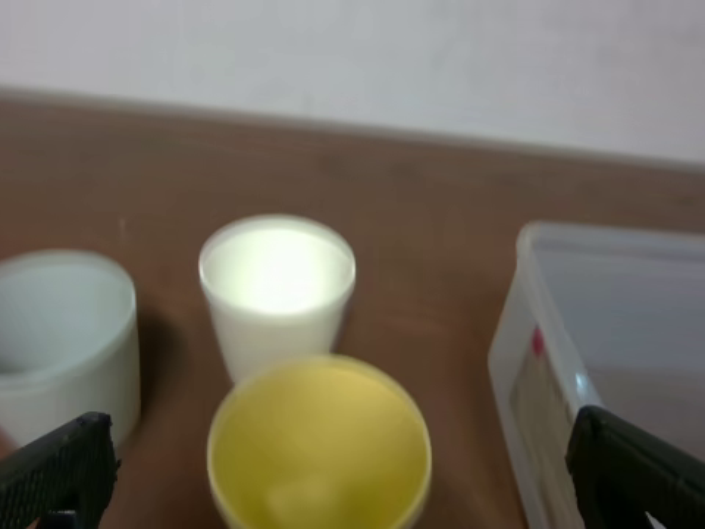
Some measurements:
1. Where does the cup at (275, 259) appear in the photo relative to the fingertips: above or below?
above
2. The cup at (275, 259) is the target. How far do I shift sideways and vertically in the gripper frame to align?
left 3.4 centimeters, down 4.9 centimeters
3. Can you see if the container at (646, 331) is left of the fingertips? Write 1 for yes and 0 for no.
0
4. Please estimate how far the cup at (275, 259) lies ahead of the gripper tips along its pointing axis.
18.5 centimeters
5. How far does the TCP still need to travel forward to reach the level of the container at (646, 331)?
18.0 centimeters
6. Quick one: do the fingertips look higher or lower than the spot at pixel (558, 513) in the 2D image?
higher
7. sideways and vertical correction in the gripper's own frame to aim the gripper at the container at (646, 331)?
right 19.9 centimeters, down 9.7 centimeters
